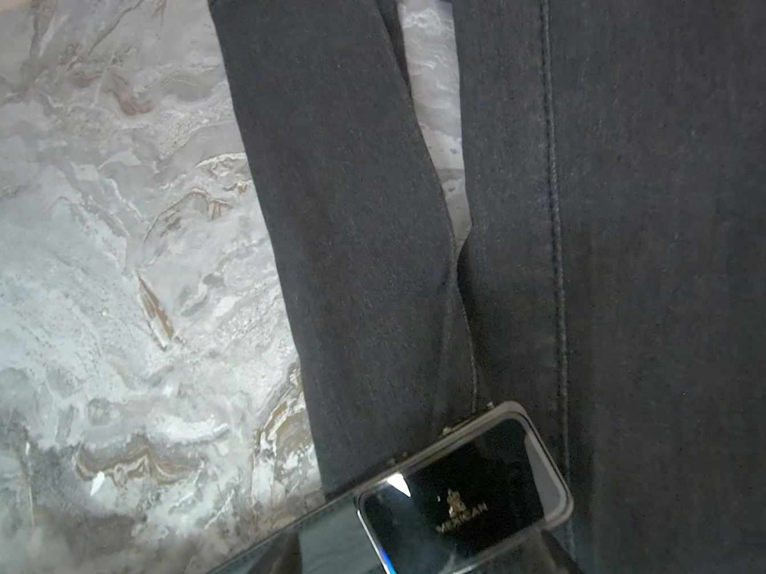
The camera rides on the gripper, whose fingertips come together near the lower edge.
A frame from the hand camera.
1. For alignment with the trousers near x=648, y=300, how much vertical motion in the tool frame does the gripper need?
Up by 3.6cm.
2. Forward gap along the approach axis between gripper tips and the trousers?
7.0cm.
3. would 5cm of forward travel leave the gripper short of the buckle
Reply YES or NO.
NO.
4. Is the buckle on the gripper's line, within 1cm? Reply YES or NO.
NO.
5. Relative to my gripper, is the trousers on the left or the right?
Right.
